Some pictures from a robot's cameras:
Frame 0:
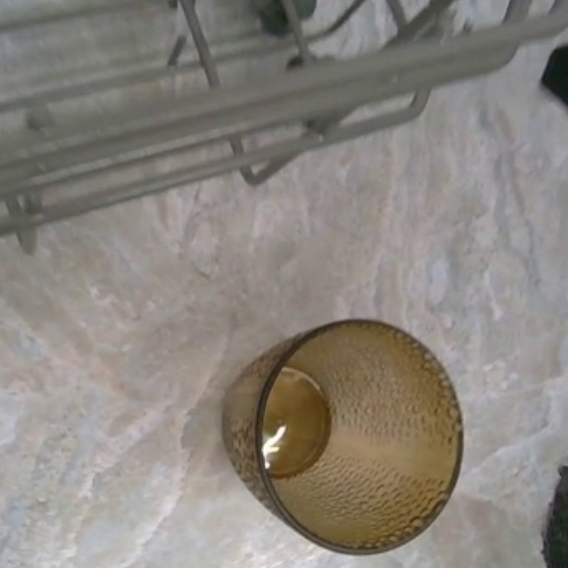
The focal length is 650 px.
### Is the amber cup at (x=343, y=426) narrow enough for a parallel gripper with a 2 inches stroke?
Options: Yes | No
No

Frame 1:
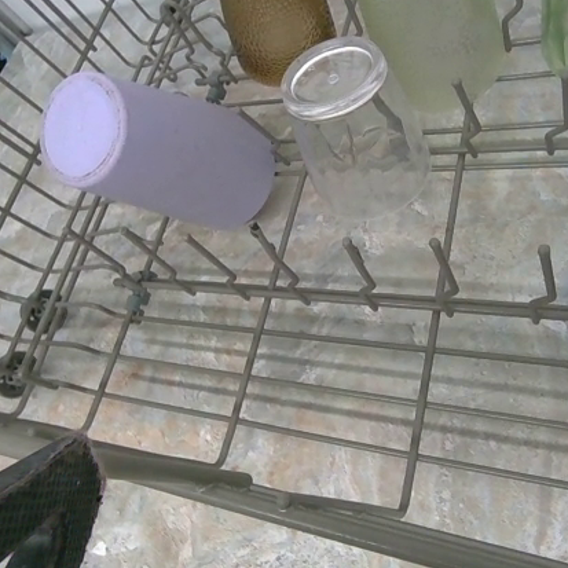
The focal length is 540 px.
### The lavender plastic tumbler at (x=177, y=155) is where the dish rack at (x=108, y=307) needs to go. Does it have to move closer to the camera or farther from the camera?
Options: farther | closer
closer

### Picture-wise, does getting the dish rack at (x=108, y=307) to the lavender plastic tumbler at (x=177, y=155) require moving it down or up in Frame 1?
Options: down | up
up

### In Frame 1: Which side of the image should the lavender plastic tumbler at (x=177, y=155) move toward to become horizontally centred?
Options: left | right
right

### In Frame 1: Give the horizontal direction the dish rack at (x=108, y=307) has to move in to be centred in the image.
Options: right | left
right

